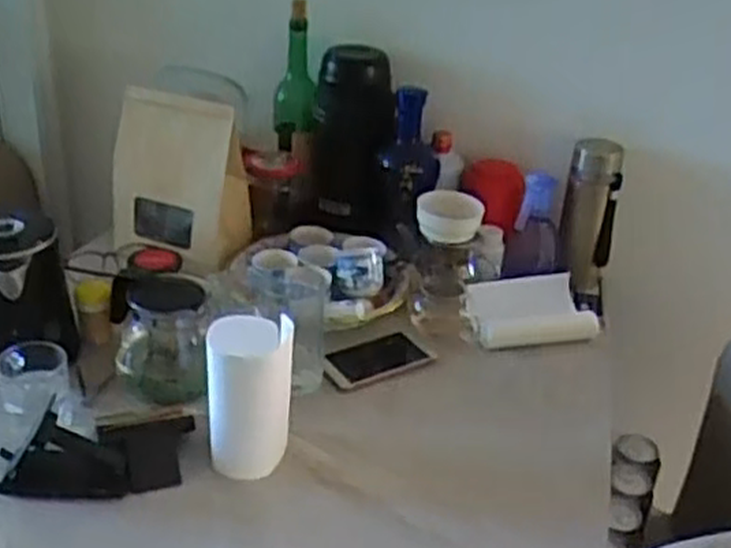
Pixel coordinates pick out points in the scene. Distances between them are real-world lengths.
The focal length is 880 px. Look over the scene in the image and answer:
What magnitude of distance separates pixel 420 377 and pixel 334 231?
0.283 metres

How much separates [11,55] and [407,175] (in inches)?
26.47

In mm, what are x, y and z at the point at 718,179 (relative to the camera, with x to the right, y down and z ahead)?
(522, -140, 1321)

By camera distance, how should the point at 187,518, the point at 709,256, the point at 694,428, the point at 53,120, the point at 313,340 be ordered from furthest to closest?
the point at 53,120 → the point at 709,256 → the point at 694,428 → the point at 313,340 → the point at 187,518

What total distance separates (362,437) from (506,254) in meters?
0.409

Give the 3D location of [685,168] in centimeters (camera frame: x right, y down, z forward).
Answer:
(45.4, -14.9, 126.6)

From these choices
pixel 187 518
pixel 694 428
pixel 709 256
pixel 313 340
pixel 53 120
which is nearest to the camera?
pixel 187 518

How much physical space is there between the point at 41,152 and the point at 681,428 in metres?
1.110

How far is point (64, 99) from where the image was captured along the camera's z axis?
4.645 ft

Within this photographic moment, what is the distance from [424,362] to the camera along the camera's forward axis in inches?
42.06

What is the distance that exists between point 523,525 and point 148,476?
0.391 metres

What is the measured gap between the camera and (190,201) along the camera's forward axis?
1.199m

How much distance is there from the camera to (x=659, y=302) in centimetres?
120.6

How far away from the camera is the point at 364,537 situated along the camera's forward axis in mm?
832

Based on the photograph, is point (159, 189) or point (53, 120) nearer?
point (159, 189)

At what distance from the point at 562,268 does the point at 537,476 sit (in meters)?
0.310

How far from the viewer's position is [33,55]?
1356 mm

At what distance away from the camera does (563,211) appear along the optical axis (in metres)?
1.166

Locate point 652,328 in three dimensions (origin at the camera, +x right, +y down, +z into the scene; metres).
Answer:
(0.387, 0.074, 1.202)

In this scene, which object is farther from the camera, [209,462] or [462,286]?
[462,286]

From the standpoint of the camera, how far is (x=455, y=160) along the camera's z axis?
1.261m

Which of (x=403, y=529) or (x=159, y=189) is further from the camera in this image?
(x=159, y=189)

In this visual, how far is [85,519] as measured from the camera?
0.808 metres
